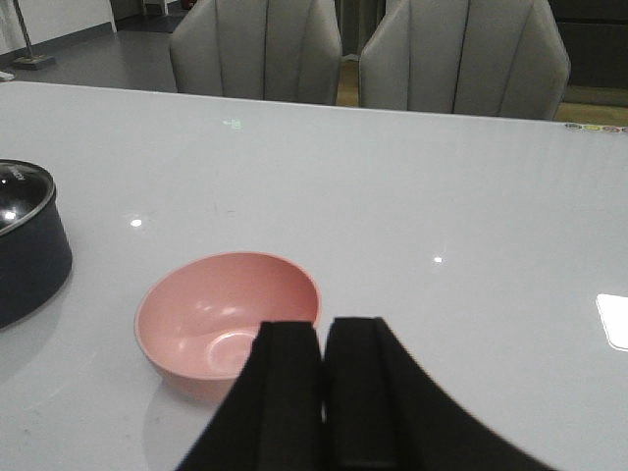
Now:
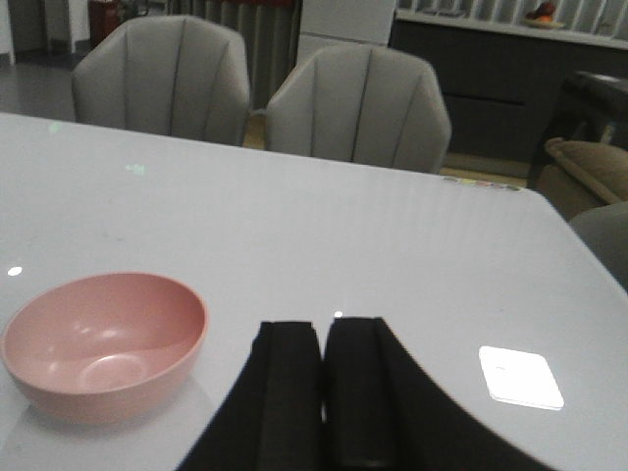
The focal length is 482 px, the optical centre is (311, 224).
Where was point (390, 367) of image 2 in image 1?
on the gripper
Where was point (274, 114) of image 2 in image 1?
[367, 64]
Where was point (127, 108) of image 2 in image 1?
[221, 69]
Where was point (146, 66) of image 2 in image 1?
[237, 25]
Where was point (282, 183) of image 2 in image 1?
[380, 143]
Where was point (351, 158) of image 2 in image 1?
[453, 105]
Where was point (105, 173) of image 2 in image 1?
[208, 143]
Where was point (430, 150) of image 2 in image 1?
[544, 90]
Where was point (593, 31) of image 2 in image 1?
out of view
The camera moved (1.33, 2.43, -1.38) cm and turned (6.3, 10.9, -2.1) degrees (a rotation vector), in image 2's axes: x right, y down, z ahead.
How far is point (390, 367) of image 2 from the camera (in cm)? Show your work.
Same point in image 1: it moves with the camera, so can't triangulate
Depth by eye ≈ 9.1 cm
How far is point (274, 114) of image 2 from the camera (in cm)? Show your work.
Same point in image 1: (367, 64)
Lens distortion: small
Without the rotation = (367, 64) rotated by (-6.3, -10.9, 2.1) degrees = (279, 122)
Disparity in y = 122 - 114 = 8 px, too small to triangulate
Depth by eye ≈ 118.2 cm
